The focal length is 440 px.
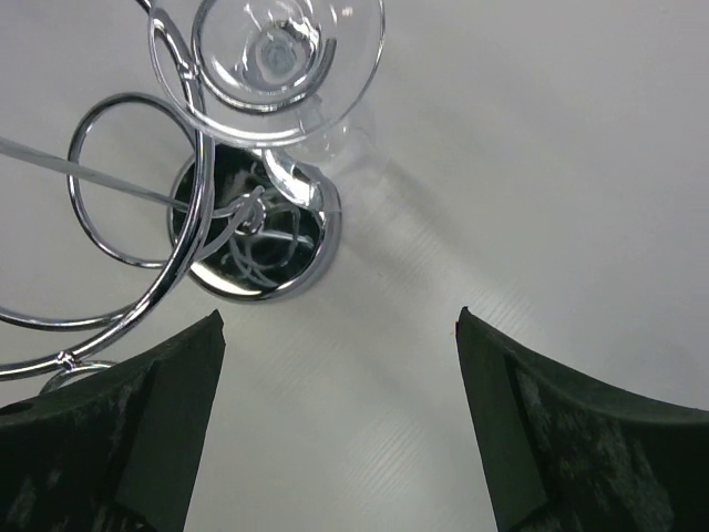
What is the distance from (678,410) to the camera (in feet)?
0.230

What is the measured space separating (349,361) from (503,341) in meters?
0.260

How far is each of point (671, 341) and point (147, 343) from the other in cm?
43.5

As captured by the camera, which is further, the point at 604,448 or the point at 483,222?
the point at 483,222

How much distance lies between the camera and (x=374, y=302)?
0.361 m

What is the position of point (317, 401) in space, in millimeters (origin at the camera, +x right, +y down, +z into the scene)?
(-34, 112, 366)

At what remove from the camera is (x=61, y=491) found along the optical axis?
0.068 m

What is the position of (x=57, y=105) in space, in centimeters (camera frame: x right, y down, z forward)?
(-27.3, -14.7, 39.0)

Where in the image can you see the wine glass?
[278,57]

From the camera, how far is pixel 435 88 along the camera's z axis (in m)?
0.357

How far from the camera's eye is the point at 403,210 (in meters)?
0.359

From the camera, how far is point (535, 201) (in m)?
0.349

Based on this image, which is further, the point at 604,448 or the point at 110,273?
the point at 110,273

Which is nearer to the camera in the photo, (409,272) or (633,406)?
(633,406)

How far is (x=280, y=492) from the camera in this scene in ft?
1.210

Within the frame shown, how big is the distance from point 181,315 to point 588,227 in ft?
1.141

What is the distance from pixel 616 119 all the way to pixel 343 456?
35.3cm

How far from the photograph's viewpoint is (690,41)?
338 millimetres
